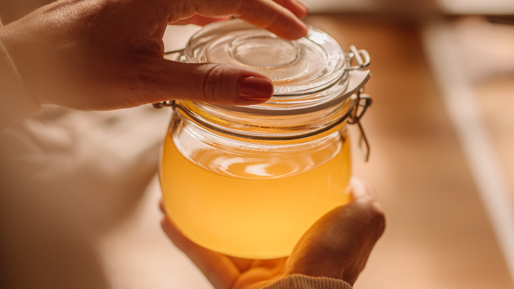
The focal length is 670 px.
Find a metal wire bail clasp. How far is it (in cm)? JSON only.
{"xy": [356, 120], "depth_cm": 35.4}
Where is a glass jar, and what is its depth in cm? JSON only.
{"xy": [264, 142], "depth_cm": 33.1}
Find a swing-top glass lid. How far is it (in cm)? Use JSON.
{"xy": [271, 55], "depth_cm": 34.5}
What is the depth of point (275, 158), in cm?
33.6
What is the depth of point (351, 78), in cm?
34.0
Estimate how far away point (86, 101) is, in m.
0.314
